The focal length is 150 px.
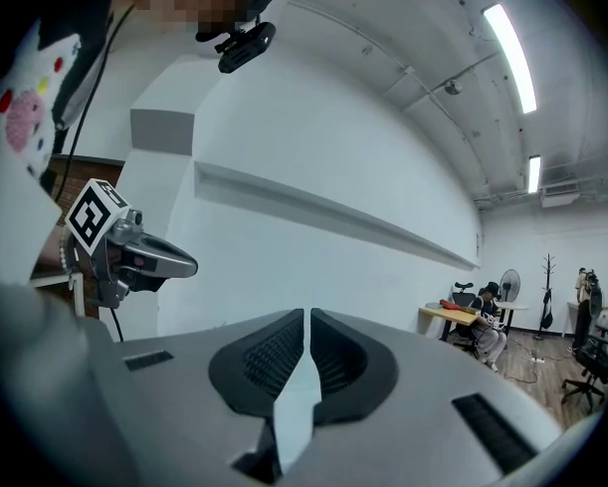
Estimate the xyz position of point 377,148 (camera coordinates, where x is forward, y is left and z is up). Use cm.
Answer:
(101.9, -60.3, 78.0)

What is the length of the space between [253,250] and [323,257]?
1.470 ft

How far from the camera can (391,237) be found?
122.8cm

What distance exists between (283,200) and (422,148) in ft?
6.206

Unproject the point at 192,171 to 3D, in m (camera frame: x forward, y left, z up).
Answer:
(0.617, 0.570, 0.357)

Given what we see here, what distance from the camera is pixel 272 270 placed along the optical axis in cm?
85.8

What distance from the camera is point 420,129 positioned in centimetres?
138.9

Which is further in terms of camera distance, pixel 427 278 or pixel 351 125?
pixel 427 278

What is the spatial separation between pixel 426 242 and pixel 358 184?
1.097 m

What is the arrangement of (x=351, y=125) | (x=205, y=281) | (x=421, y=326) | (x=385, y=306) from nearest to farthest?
(x=205, y=281) < (x=351, y=125) < (x=385, y=306) < (x=421, y=326)

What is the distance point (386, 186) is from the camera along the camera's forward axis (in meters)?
1.023

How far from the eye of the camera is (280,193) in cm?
87.1

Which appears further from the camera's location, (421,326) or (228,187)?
(421,326)

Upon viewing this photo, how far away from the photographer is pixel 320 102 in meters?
0.846

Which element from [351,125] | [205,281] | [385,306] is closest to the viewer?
[205,281]

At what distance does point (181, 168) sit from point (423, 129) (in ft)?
8.968

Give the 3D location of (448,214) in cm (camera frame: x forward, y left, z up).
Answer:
(149.7, -194.3, 37.5)

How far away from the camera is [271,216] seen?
85.9 cm

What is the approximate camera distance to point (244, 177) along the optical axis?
723mm

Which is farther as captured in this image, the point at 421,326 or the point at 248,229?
the point at 421,326

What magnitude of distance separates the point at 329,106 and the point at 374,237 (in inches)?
43.52

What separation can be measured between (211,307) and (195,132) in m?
0.891

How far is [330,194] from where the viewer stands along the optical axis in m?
0.838
